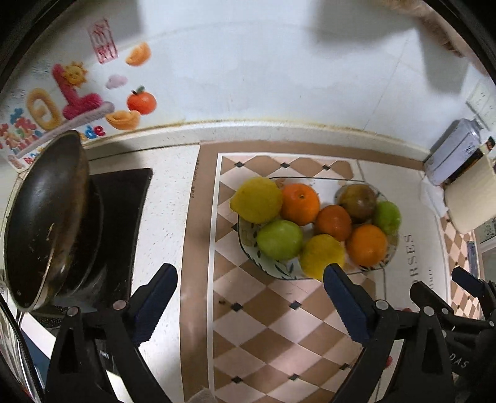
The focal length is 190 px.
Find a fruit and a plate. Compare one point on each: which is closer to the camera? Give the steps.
Fruit: pixel (257, 200), depth ≈ 22.7 cm
Plate: pixel (328, 188), depth ≈ 30.1 cm
Compare the depths: 22.7 < 30.1
Closer: fruit
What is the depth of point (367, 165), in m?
0.350
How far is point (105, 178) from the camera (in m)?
0.328
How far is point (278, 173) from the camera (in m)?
0.334
